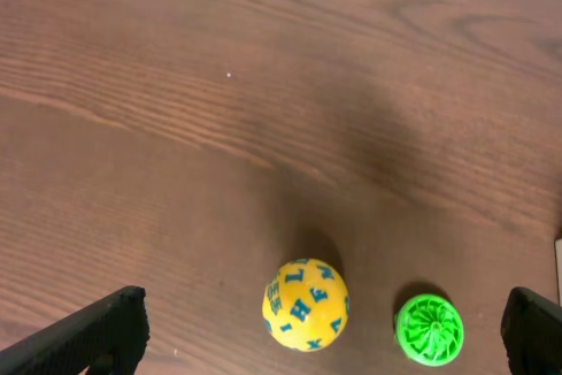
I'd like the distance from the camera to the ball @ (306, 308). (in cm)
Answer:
25 centimeters.
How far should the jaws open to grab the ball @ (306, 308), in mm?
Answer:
61 millimeters.
